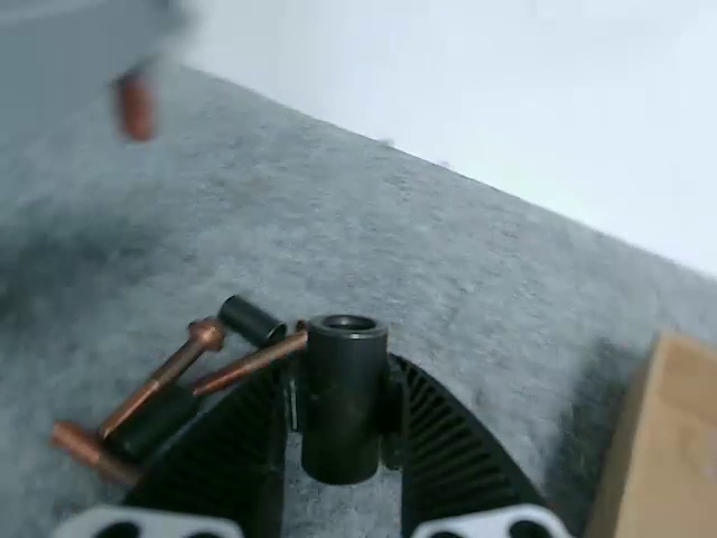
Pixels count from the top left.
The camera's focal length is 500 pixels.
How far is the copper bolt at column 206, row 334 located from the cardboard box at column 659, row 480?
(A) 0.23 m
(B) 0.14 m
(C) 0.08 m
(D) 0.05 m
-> (A)
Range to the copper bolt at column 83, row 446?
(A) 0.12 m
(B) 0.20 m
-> (B)
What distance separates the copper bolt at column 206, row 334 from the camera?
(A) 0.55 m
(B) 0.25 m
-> (B)
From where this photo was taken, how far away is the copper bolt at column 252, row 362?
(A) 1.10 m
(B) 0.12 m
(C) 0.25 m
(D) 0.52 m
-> (C)
